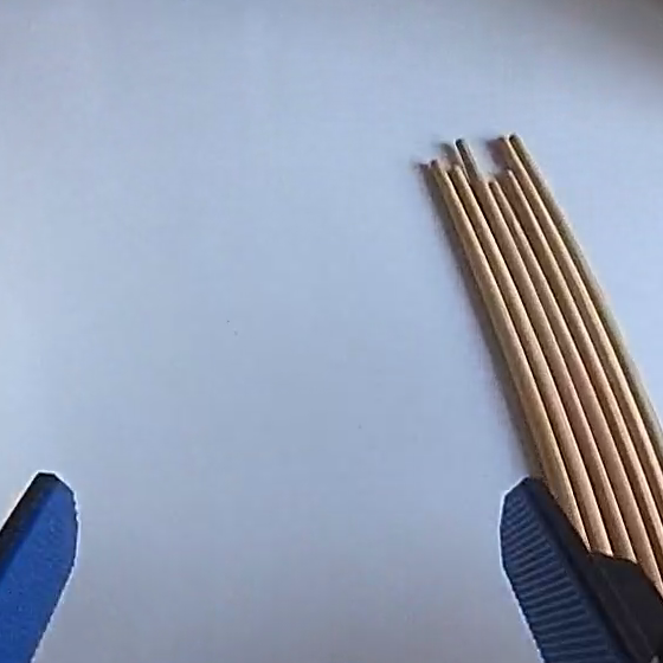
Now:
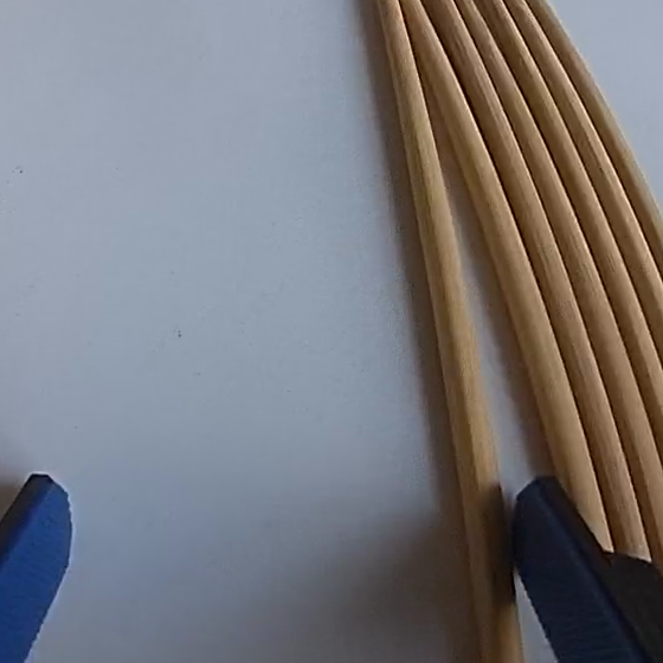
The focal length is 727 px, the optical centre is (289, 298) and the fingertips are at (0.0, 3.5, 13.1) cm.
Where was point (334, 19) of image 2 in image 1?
[389, 188]
